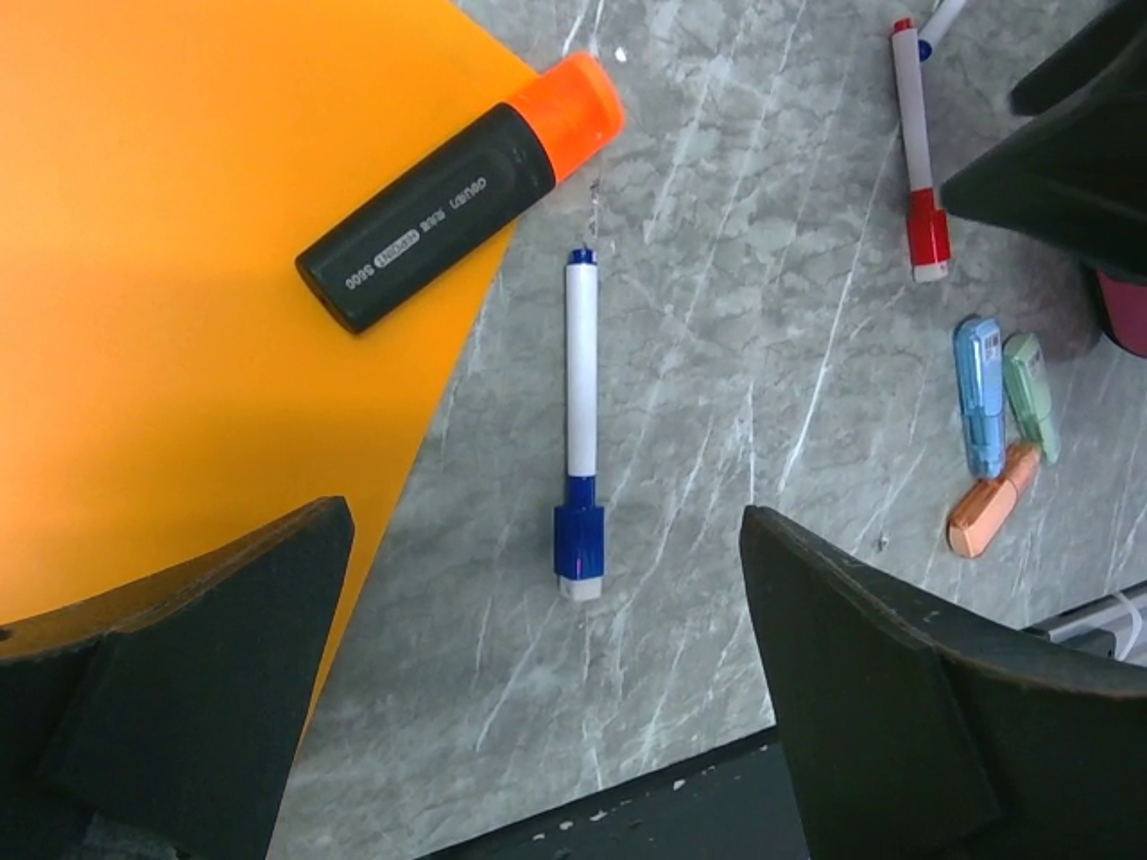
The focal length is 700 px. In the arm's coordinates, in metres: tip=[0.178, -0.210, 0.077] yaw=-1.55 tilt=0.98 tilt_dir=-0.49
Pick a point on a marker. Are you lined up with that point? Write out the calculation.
Marker: at (579, 520)
Going straight down, the gripper lands at: (417, 481)
Error right in the picture ~ 0.050 m
Error up in the picture ~ -0.015 m
Picture right, in the arm's axes = (cos(yaw), sin(yaw)) = (cos(-1.55), sin(-1.55)) = (0.021, -1.000)
Picture up, in the arm's axes = (-sin(yaw), cos(yaw)) = (1.000, 0.021)
Move = error right * picture right + error up * picture up = 0.050 * (0.021, -1.000) + (-0.015) * (1.000, 0.021) = (-0.014, -0.050) m
Target = tip + move = (0.178, -0.210) + (-0.014, -0.050) = (0.164, -0.260) m
Length of the move = sqrt((-0.014)**2 + (-0.050)**2) = 0.052 m
Lined up (within 0.02 m)? 0.052 >= 0.02, so no
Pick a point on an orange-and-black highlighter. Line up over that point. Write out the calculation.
Orange-and-black highlighter: at (504, 162)
Going straight down, the gripper lands at: (417, 481)
Error right in the picture ~ 0.017 m
Error up in the picture ~ 0.089 m
Picture right, in the arm's axes = (cos(yaw), sin(yaw)) = (cos(-1.55), sin(-1.55)) = (0.021, -1.000)
Picture up, in the arm's axes = (-sin(yaw), cos(yaw)) = (1.000, 0.021)
Move = error right * picture right + error up * picture up = 0.017 * (0.021, -1.000) + 0.089 * (1.000, 0.021) = (0.089, -0.015) m
Target = tip + move = (0.178, -0.210) + (0.089, -0.015) = (0.267, -0.225) m
Length of the move = sqrt(0.089**2 + (-0.015)**2) = 0.090 m
Lined up before moving (within 0.02 m)? 0.090 >= 0.02, so no
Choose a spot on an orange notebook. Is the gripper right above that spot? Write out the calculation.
Orange notebook: at (185, 142)
Going straight down, the gripper lands at: (417, 481)
Error right in the picture ~ -0.058 m
Error up in the picture ~ 0.084 m
Picture right, in the arm's axes = (cos(yaw), sin(yaw)) = (cos(-1.55), sin(-1.55)) = (0.021, -1.000)
Picture up, in the arm's axes = (-sin(yaw), cos(yaw)) = (1.000, 0.021)
Move = error right * picture right + error up * picture up = -0.058 * (0.021, -1.000) + 0.084 * (1.000, 0.021) = (0.083, 0.060) m
Target = tip + move = (0.178, -0.210) + (0.083, 0.060) = (0.261, -0.150) m
Length of the move = sqrt(0.083**2 + 0.060**2) = 0.102 m
Lined up (within 0.02 m)? 0.102 >= 0.02, so no
